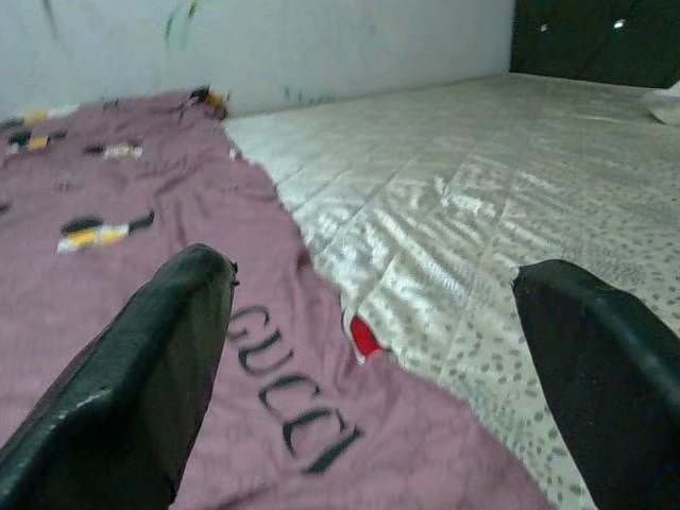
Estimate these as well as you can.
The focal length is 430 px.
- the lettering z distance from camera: 29 cm
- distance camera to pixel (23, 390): 33 cm
